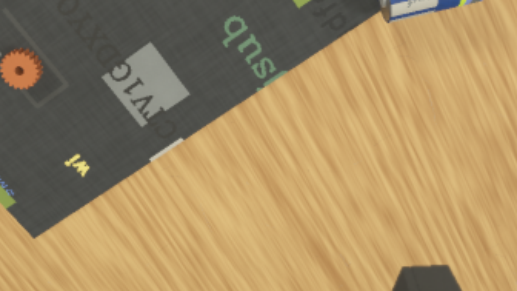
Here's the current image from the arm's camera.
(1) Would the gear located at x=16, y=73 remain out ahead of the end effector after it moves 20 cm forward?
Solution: yes
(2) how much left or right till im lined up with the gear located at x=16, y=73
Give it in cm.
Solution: 12.7 cm left
